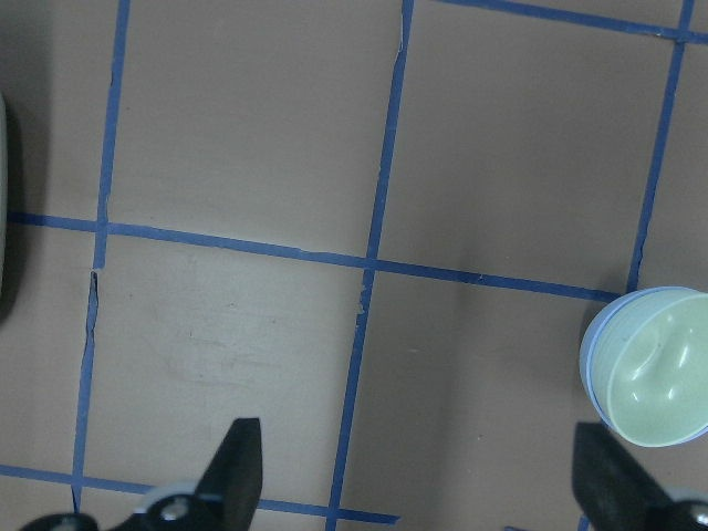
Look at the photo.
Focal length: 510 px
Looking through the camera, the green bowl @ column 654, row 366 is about 0.46 m away.
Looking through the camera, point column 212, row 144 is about 0.46 m away.
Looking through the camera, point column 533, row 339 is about 0.48 m away.
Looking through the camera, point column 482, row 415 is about 0.48 m away.
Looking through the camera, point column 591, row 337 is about 0.43 m away.
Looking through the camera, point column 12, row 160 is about 0.45 m away.
